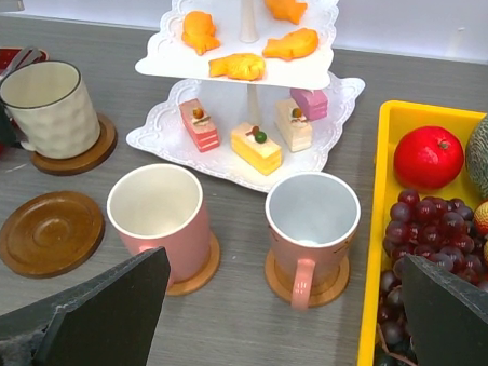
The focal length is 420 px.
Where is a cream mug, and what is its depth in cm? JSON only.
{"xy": [44, 94], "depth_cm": 50.9}
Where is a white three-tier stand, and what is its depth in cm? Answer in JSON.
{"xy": [154, 134], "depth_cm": 54.5}
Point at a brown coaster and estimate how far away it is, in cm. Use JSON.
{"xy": [52, 234], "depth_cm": 46.0}
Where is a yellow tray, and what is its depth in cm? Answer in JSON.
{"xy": [400, 116], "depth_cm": 52.3}
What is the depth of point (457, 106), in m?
0.61
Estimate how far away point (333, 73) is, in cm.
61.6
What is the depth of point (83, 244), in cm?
45.0
